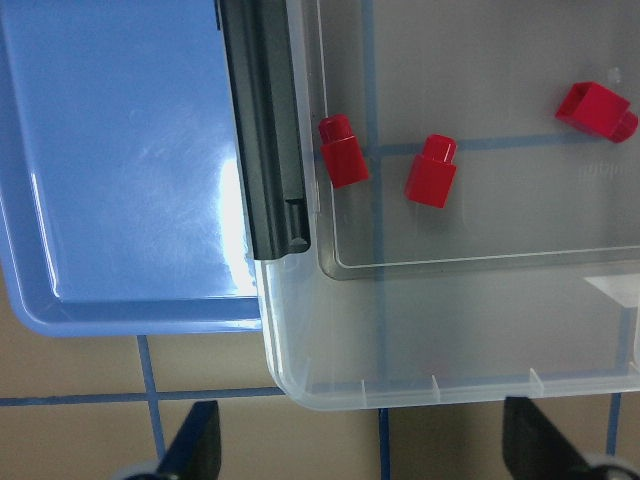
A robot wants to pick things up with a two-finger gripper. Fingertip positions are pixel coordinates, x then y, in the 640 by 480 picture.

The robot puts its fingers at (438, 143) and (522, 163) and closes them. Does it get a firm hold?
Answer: No

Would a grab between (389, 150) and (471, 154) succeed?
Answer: Yes

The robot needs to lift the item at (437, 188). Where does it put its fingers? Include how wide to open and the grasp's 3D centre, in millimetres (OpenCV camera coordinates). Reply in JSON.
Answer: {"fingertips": [[399, 159], [457, 175]], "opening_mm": 53, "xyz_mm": [92, -65, 405]}

